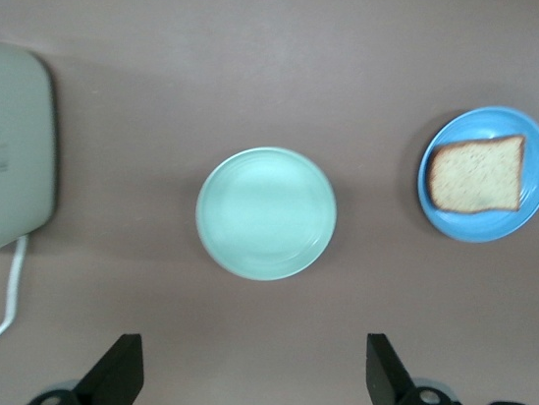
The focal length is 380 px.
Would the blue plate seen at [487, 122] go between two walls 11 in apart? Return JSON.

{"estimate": true}

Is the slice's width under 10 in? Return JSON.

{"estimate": true}

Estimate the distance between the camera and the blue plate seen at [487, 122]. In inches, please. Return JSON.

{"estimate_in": 22}

